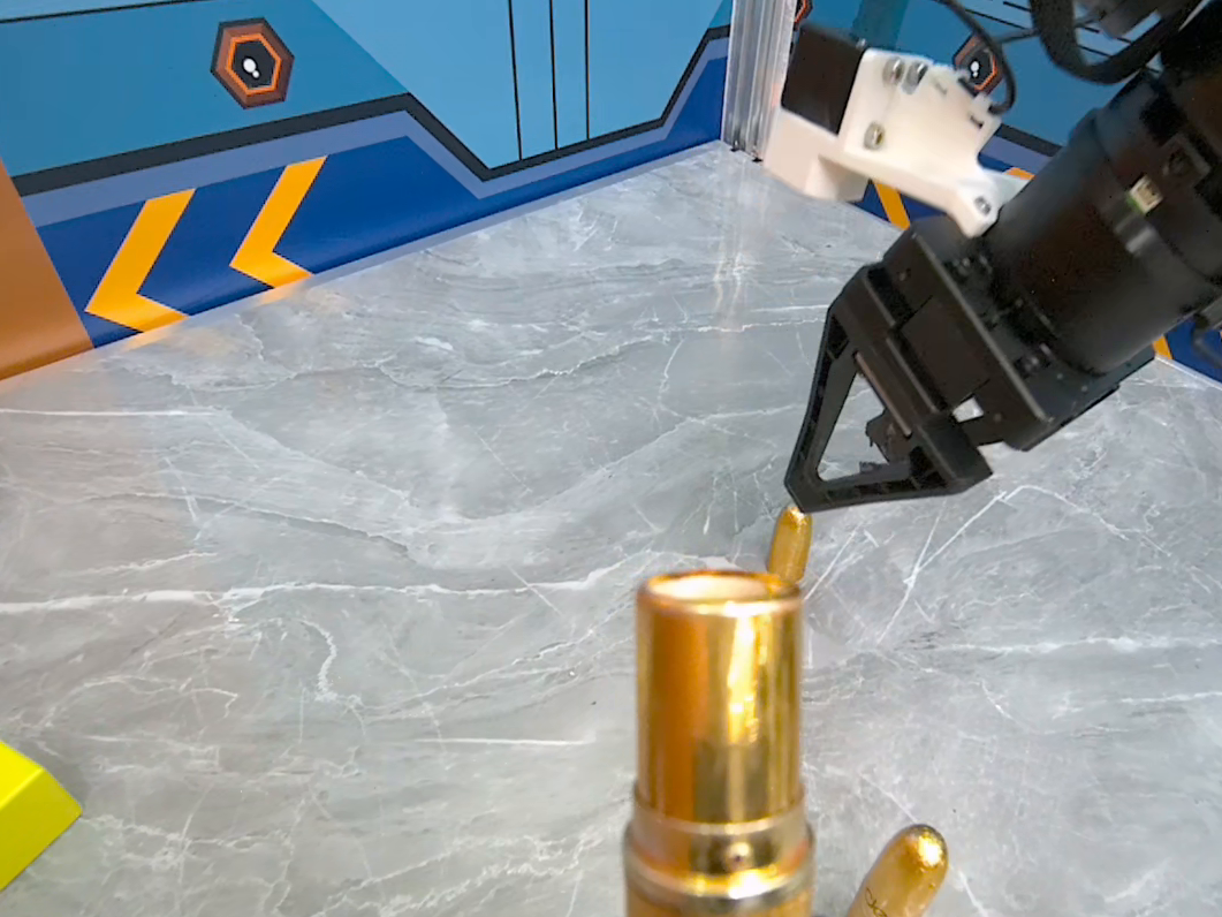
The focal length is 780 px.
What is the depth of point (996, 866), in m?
0.293
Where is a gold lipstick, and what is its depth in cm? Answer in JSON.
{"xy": [716, 858], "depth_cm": 6.7}
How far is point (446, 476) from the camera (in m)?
0.398
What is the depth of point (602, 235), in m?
0.592
